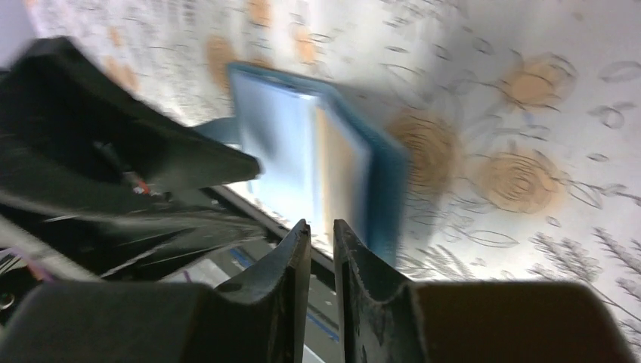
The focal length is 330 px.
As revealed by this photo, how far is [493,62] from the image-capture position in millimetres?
114

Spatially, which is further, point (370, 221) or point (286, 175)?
point (286, 175)

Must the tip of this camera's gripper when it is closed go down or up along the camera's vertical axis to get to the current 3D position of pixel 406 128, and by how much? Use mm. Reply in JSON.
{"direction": "up", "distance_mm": 44}

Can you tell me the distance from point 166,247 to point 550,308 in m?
0.175

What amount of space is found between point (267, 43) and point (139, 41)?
0.562ft

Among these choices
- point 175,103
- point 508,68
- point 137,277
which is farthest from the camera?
point 175,103

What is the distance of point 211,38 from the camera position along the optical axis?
21.4cm

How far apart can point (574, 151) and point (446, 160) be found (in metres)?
0.046

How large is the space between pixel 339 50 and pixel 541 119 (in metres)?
0.090

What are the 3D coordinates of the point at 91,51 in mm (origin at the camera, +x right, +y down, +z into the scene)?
(-268, -155, 373)

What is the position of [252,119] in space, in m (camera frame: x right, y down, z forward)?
(-0.046, -0.042, 0.210)

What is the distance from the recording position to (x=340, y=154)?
0.147 m

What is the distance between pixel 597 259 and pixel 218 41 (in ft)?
0.751

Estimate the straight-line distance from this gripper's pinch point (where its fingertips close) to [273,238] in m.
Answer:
0.152

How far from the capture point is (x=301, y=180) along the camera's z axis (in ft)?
0.686

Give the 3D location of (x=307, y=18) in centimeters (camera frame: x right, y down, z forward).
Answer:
(-0.8, -8.1, 15.8)

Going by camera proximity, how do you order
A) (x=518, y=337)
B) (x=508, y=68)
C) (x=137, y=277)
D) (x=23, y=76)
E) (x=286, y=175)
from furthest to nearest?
(x=286, y=175) → (x=137, y=277) → (x=23, y=76) → (x=508, y=68) → (x=518, y=337)

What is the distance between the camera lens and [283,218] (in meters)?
0.257

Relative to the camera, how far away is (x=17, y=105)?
0.139 meters

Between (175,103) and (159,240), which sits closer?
(159,240)

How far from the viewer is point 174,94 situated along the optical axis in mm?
285

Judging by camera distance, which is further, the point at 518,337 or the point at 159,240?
the point at 159,240

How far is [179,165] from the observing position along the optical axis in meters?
0.193

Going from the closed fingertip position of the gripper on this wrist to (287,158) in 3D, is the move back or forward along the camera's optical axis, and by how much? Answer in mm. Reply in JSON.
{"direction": "forward", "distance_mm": 57}

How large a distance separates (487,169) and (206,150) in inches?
5.72

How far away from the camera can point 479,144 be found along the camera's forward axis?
131mm

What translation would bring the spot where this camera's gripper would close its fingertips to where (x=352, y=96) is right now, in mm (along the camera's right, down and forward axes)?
(15, -62, 12)
